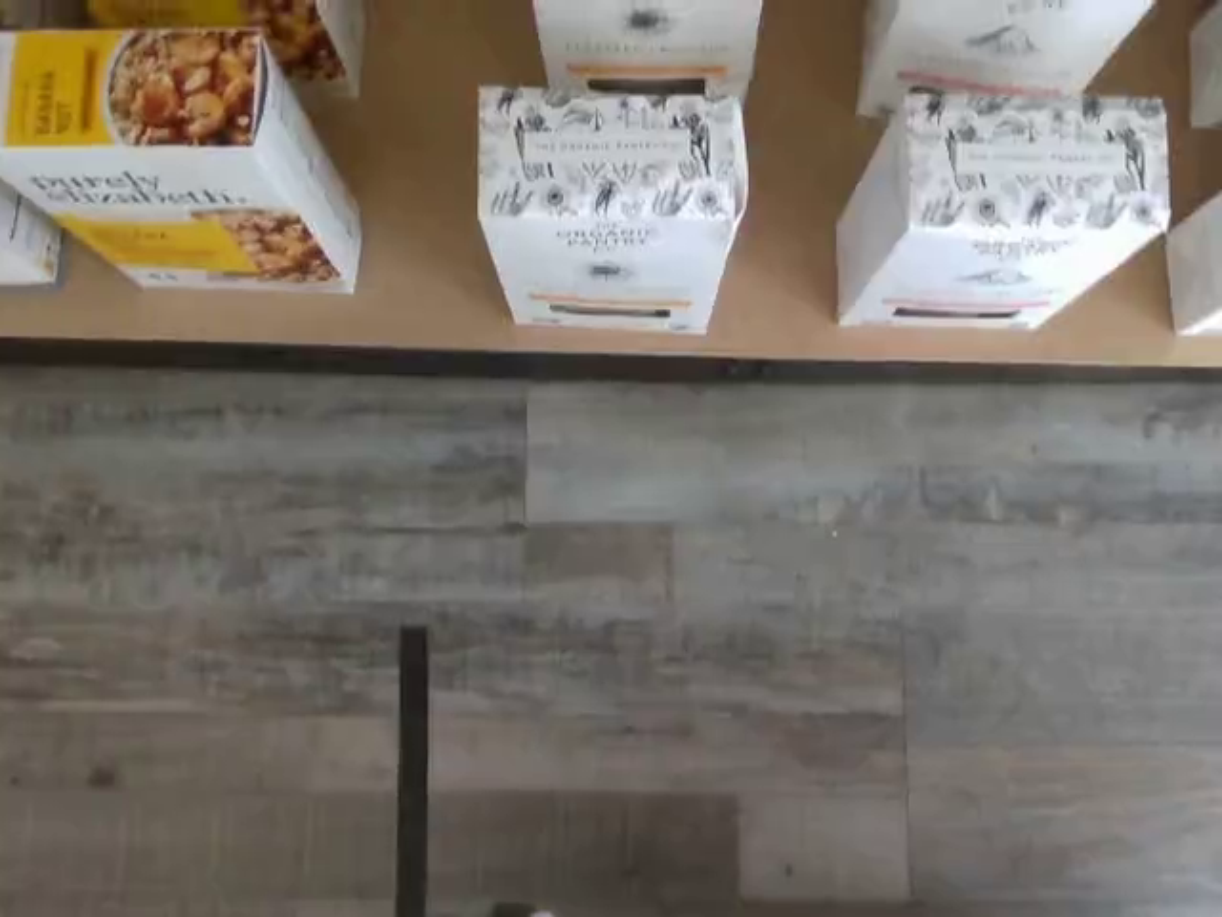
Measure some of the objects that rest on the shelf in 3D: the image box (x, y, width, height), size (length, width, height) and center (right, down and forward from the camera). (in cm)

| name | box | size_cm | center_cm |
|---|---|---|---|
| white cardboard box | [479, 88, 269, 246] | [12.2, 6.3, 19.1] | [0.0, -11.9, 61.9] |
| white cardboard box | [838, 94, 332, 235] | [12.3, 6.2, 18.8] | [19.3, -11.8, 62.0] |

